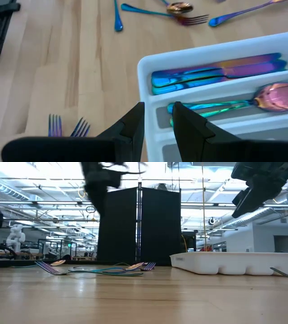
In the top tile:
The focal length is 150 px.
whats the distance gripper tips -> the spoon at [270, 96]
20.6 centimetres
